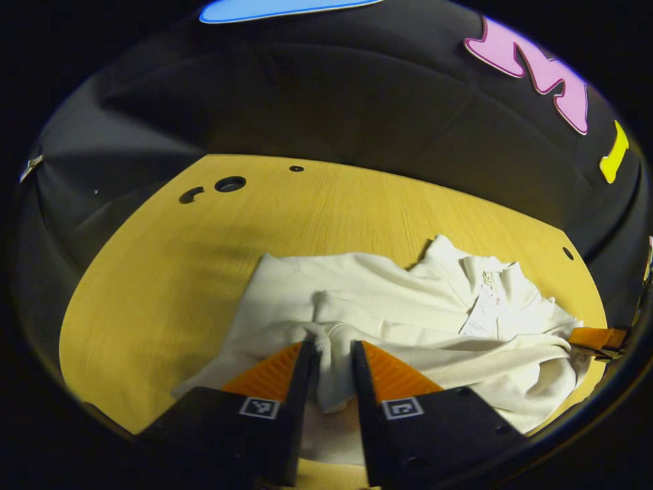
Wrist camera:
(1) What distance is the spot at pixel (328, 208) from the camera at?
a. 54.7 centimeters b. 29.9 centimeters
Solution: b.
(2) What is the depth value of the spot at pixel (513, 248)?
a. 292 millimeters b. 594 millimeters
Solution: a.
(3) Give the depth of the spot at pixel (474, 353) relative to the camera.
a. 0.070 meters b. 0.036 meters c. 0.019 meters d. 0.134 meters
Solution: d.
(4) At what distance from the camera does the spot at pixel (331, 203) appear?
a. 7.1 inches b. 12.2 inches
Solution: b.
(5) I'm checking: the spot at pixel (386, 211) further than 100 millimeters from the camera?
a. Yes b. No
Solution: a.
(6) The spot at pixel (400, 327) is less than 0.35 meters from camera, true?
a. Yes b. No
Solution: a.
